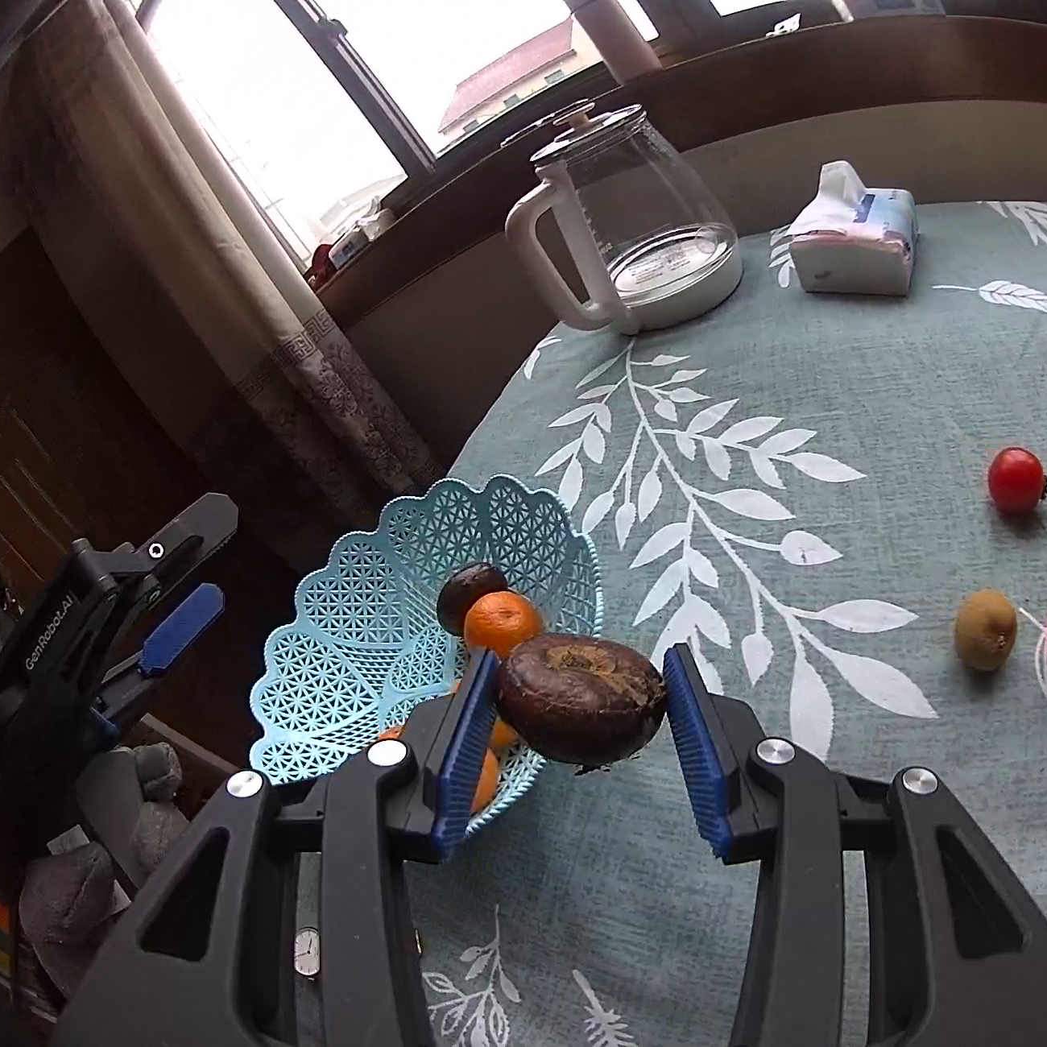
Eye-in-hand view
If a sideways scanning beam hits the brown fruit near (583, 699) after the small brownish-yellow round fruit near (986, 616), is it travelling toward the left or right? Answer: Left.
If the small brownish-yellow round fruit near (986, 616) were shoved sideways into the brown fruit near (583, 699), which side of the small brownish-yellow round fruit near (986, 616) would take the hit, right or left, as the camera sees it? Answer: Left.
